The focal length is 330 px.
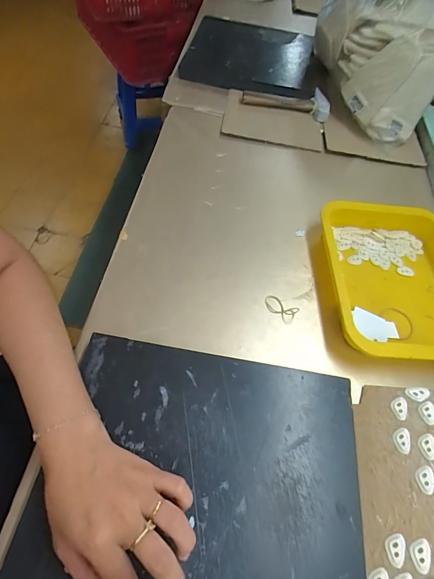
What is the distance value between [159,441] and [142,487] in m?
0.06

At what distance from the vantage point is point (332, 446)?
1.126ft

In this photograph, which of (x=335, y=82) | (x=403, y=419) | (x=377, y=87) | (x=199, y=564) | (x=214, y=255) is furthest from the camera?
(x=335, y=82)

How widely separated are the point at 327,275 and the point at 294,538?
1.089 ft

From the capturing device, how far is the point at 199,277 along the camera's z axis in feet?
1.55

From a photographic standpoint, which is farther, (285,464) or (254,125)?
(254,125)

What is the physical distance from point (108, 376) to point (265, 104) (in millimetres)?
626

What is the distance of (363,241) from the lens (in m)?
0.53

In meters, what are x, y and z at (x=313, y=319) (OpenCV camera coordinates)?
(0.131, 0.041, 0.450)

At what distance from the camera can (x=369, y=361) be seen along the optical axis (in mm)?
427

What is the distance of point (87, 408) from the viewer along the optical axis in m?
0.30

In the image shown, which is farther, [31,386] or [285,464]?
[285,464]

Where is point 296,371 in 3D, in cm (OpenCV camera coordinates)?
(9.1, 9.4, 38.4)

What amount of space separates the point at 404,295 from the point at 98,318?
423 mm

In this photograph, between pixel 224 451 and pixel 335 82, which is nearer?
pixel 224 451

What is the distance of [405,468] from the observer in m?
0.34

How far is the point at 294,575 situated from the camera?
0.940 feet

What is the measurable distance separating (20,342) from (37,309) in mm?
34

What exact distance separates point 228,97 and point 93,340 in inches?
24.35

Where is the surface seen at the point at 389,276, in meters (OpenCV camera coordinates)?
(0.258, -0.019, 0.501)

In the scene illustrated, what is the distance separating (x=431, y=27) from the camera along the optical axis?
1.982ft

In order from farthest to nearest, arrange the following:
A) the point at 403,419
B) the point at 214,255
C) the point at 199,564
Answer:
the point at 214,255 → the point at 403,419 → the point at 199,564

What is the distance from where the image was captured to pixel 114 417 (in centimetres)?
34.0
